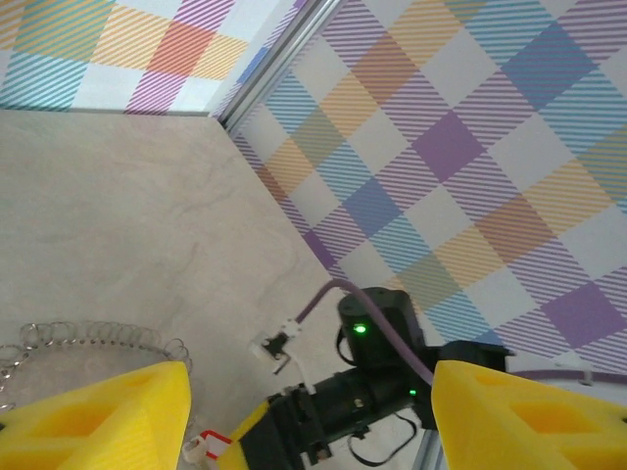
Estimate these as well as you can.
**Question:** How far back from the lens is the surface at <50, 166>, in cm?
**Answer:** Around 45.8cm.

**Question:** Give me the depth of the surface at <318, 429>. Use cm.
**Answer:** It's 33.4cm away.

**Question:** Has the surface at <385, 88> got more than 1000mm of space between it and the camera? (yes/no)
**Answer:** no

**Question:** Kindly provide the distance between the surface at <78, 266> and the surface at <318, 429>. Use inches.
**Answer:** Looks like 11.9in.

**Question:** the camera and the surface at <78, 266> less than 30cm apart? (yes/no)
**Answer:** no

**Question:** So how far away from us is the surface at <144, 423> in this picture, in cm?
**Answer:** Looks like 7.0cm.

